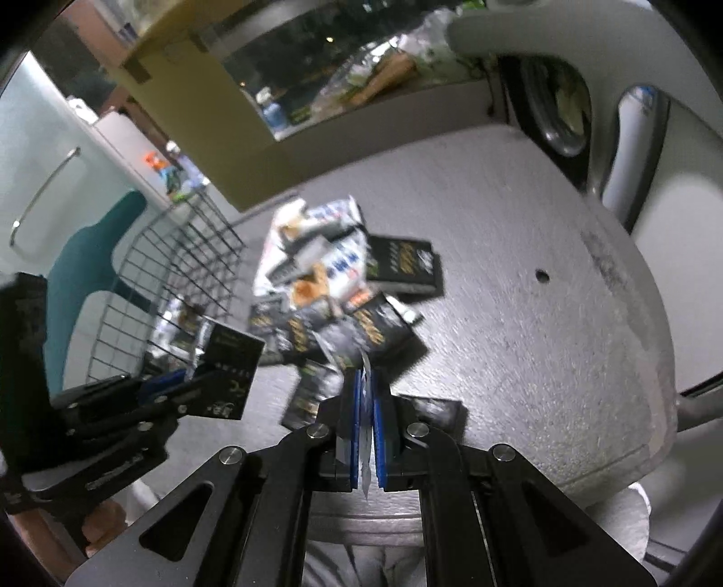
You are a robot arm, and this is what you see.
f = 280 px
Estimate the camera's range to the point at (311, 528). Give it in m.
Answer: Roughly 0.178 m.
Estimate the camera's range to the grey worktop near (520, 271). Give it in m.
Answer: Roughly 0.218 m.
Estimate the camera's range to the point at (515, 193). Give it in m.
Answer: Roughly 0.255 m.
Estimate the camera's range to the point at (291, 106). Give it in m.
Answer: Roughly 0.813 m.
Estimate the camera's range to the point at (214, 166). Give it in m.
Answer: Roughly 0.505 m.
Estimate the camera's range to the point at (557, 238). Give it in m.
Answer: Roughly 0.215 m.
